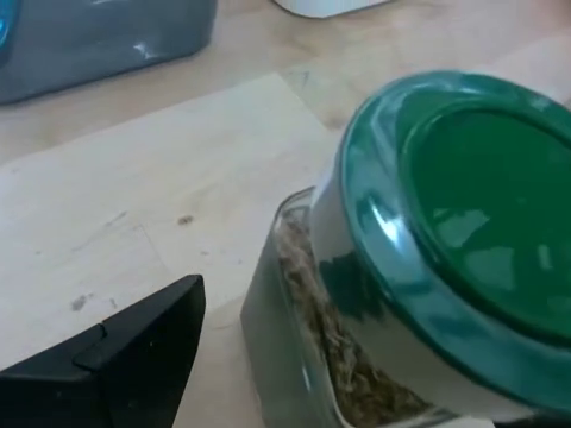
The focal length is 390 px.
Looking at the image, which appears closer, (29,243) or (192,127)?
(29,243)

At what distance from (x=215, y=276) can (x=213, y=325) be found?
18 millimetres

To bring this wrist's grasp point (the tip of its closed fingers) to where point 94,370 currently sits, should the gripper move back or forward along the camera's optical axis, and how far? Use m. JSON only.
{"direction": "back", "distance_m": 0.051}

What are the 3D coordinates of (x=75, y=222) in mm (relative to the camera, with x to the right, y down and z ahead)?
(-79, 3, 144)

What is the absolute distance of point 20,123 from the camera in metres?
0.159

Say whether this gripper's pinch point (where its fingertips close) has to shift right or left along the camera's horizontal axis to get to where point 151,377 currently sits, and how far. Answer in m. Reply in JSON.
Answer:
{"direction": "left", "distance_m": 0.036}

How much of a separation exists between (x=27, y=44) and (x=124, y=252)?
89 mm

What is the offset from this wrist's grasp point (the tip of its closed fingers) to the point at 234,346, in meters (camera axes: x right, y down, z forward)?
(-0.027, 0.026, 0.025)

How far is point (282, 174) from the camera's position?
17.4 cm

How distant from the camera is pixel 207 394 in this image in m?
0.125

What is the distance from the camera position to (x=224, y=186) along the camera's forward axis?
16.5cm

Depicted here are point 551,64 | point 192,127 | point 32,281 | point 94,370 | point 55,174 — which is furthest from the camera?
point 551,64

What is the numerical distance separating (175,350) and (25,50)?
0.448ft

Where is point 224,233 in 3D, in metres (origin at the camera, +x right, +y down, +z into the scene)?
(-0.024, 0.008, 0.154)

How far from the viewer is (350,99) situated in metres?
0.207

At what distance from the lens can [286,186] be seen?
0.171 meters

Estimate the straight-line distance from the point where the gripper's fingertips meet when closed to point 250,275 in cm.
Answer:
4.4

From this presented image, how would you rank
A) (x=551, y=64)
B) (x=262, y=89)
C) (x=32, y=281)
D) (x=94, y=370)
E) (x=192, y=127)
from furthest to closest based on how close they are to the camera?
1. (x=551, y=64)
2. (x=262, y=89)
3. (x=192, y=127)
4. (x=32, y=281)
5. (x=94, y=370)

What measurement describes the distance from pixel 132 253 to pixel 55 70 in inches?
3.49

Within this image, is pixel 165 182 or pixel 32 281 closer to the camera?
pixel 32 281

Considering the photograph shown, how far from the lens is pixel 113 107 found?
0.567 ft

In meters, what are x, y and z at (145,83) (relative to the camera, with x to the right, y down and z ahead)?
(-0.067, -0.062, 0.183)

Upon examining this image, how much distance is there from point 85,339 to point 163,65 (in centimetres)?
15.8

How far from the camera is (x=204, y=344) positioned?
0.132 m

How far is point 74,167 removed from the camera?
0.508 feet

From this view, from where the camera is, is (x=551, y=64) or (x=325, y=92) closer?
(x=325, y=92)

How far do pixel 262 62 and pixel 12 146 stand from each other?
0.124 m
